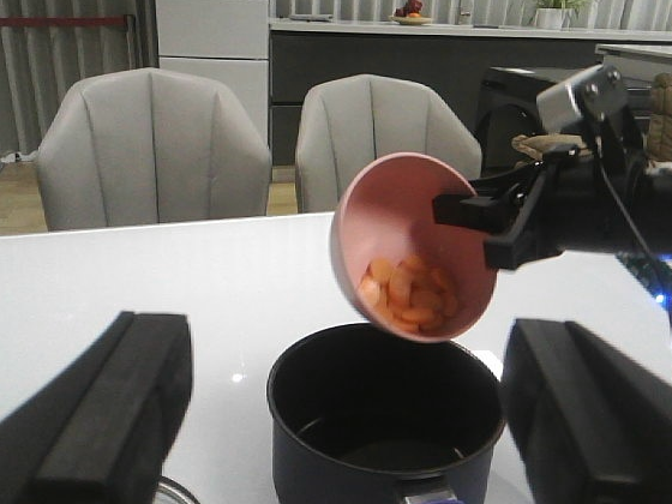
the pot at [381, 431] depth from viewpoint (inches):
19.8
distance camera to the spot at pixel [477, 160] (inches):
54.5
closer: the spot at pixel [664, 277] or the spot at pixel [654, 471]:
spot at pixel [654, 471]
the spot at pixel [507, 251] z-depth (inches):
13.5
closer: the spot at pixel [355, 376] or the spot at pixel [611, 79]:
spot at pixel [611, 79]
